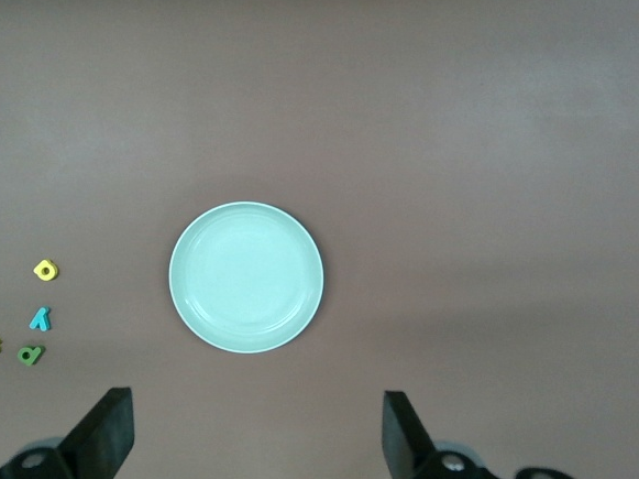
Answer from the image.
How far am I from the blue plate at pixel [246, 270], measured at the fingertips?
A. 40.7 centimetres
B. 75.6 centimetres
A
